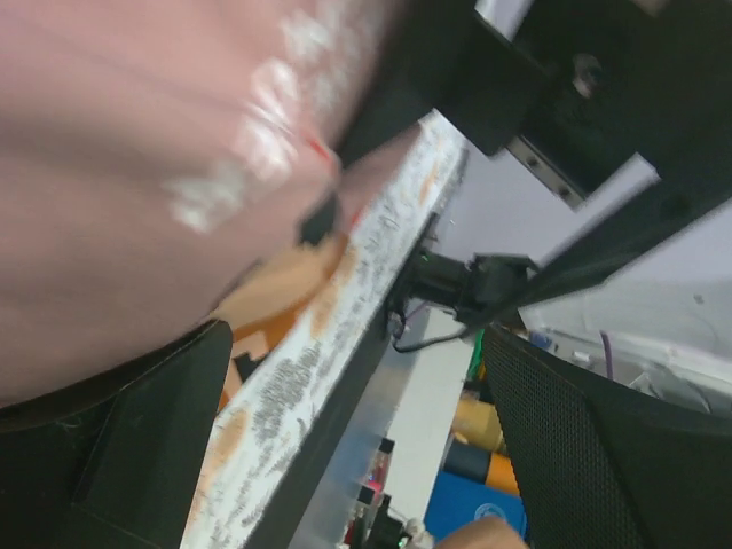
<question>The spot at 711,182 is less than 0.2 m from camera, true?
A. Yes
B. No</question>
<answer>A.</answer>
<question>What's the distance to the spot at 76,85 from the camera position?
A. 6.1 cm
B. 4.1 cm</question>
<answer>A.</answer>
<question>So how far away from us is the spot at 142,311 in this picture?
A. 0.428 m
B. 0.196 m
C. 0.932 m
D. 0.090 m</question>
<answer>D.</answer>
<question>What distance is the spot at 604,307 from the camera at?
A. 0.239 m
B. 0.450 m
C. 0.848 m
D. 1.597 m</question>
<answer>B.</answer>
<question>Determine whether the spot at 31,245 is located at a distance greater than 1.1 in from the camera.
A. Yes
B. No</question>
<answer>A.</answer>
